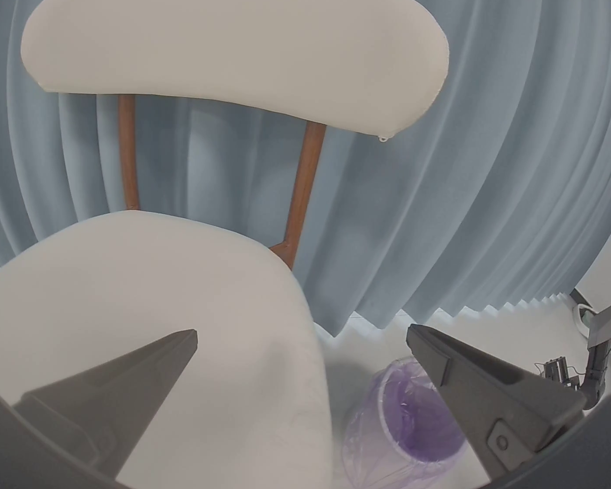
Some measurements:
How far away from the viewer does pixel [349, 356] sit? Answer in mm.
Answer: Close to 683 mm.
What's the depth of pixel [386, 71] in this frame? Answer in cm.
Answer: Somewhere near 15.3 cm.
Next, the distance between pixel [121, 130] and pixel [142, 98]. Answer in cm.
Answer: Roughly 6.3 cm.
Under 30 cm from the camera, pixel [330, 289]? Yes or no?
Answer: no
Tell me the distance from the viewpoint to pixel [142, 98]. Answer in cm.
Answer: I'd say 26.3 cm.
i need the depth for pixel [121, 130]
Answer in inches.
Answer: Around 10.2 in.
